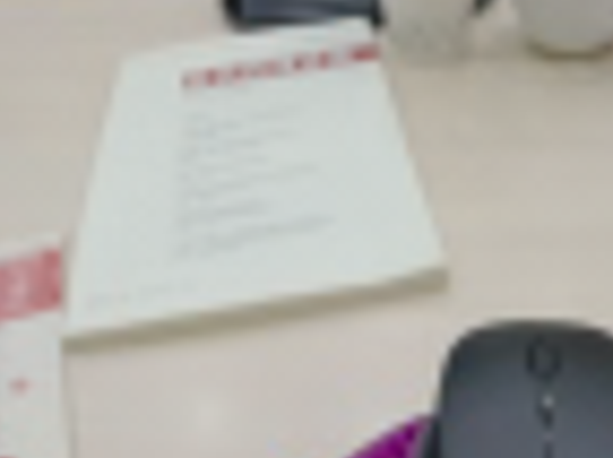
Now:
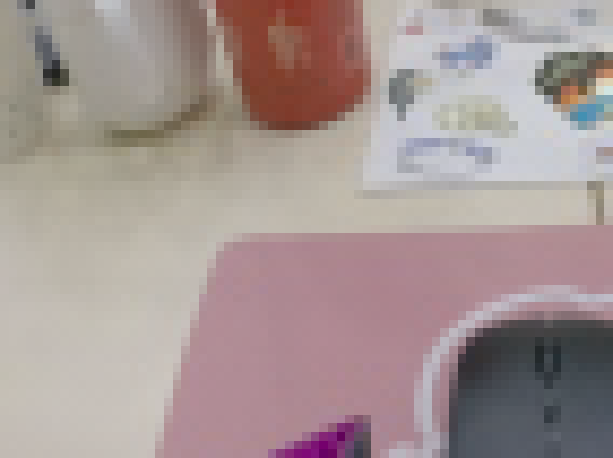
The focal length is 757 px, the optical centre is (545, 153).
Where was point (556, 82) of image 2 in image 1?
out of view
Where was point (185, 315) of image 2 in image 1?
out of view
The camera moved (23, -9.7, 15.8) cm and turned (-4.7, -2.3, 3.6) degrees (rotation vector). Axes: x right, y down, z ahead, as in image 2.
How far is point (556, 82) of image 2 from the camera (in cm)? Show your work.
Same point in image 1: out of view, so can't triangulate
Depth ≈ 35.3 cm
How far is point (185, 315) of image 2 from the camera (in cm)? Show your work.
Same point in image 1: out of view, so can't triangulate
Depth ≈ 25.5 cm
